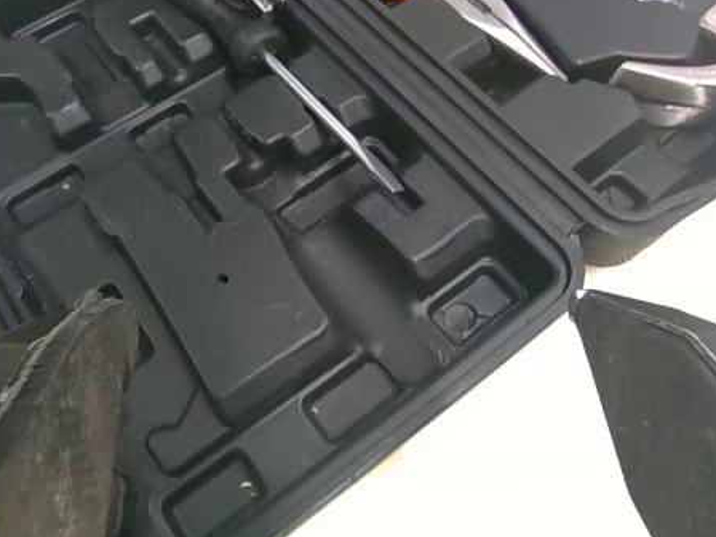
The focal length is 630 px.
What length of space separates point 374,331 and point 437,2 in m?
0.128

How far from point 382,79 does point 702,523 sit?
0.565 ft

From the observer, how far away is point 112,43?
22.8cm

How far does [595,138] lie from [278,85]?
4.27 inches

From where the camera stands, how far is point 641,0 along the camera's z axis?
0.232 metres

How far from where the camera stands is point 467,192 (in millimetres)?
202

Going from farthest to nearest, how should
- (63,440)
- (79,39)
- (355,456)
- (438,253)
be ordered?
(79,39), (438,253), (355,456), (63,440)

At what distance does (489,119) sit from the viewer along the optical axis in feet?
0.683

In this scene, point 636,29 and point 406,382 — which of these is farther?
point 636,29

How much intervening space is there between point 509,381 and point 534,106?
0.092 meters

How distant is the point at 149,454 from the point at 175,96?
0.128 meters

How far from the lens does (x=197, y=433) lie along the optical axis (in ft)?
0.583

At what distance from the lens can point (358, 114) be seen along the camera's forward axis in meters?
0.216

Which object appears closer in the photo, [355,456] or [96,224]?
[355,456]

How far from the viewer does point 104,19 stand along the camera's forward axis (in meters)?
0.233

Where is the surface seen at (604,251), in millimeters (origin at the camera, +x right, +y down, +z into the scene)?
(77, -5, 202)

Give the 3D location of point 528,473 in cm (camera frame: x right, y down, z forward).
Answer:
(4.9, 5.9, 18.4)

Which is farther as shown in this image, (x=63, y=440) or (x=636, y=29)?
(x=636, y=29)

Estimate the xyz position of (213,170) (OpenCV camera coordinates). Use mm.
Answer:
(-48, -33, 205)

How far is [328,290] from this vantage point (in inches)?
7.72

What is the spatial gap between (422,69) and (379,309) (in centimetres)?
8.5

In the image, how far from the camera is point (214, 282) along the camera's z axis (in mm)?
189

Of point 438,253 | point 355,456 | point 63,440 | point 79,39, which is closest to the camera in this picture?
point 63,440
